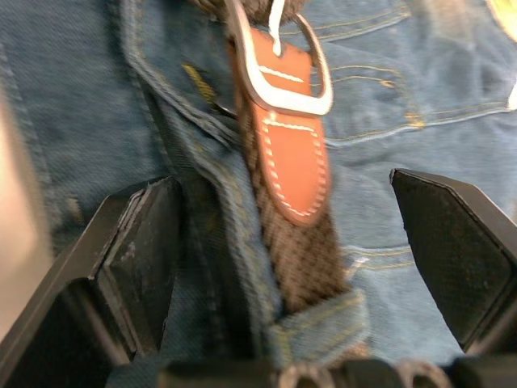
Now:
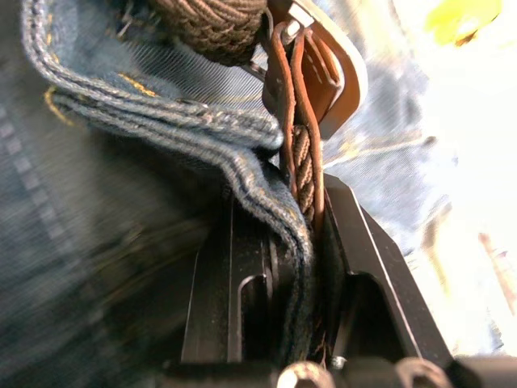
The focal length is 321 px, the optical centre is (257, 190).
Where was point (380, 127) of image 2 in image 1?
[451, 99]
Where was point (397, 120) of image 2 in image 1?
[471, 92]
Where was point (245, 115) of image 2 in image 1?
moved
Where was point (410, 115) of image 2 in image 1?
[489, 85]
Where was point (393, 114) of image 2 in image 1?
[466, 86]
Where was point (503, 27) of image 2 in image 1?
out of view
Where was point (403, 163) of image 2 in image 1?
[481, 133]
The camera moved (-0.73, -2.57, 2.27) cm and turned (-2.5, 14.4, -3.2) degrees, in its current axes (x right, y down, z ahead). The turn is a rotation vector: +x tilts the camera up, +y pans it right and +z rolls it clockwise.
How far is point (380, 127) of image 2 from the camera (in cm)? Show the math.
In image 1: (451, 99)
Lens distortion: small
With the camera's turn undone = (451, 99) rotated by (2.5, -14.4, 3.2) degrees = (360, 102)
Disparity in y = 102 - 127 = -25 px
Pixels from centre = 102 - 190 = -88 px
Depth = (focal length * move down - pixels from centre * move ahead) / disparity = (321 * (-2.57) - (-88) * 2.27) / (-25) = (-824.97 - (-199.76)) / (-25) = -625.21 / (-25) = 25.0 cm
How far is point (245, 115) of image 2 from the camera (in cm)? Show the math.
In image 1: it moved, so can't triangulate
Estimated depth: about 7.1 cm
